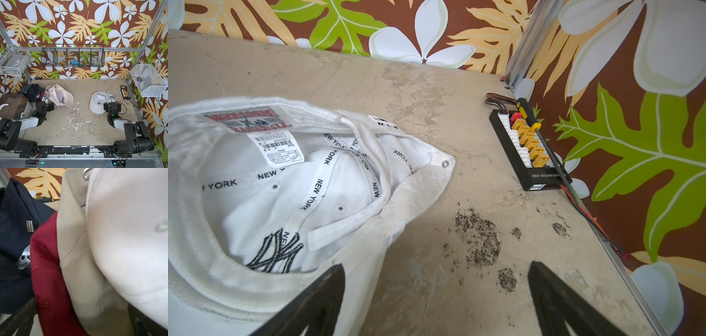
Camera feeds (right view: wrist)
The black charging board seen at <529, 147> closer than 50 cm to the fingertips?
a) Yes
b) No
a) Yes
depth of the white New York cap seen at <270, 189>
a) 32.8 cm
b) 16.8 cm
b) 16.8 cm
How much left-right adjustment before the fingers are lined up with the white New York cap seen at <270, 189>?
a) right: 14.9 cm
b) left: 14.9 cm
b) left: 14.9 cm
